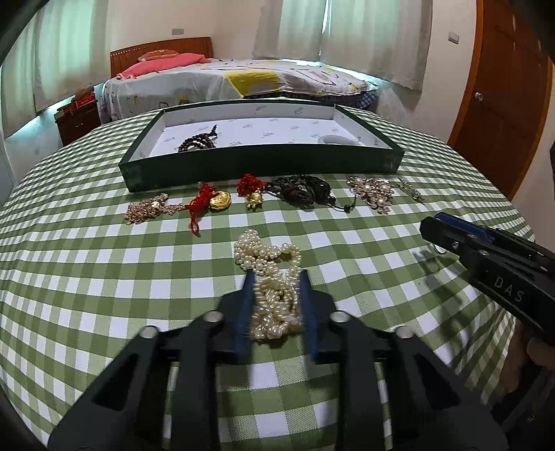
[INFO] the point at <228, 343> observed depth (inches): 2.6
[INFO] how much farther the point at <420, 256> is than the point at <256, 294> (inches): 1.4
[INFO] farther one between the point at <312, 77> and the point at <124, 148>: point at <312, 77>
[INFO] larger camera distance the point at <233, 130> or the point at <313, 297>: point at <233, 130>
[INFO] Euclidean the point at <420, 256>–the point at <256, 294> (inches): 5.5
[INFO] Euclidean the point at <228, 343>–the point at <233, 130> (inches): 11.9
[INFO] 3D distance between the point at <313, 297> and the point at <312, 77> (inches): 43.5
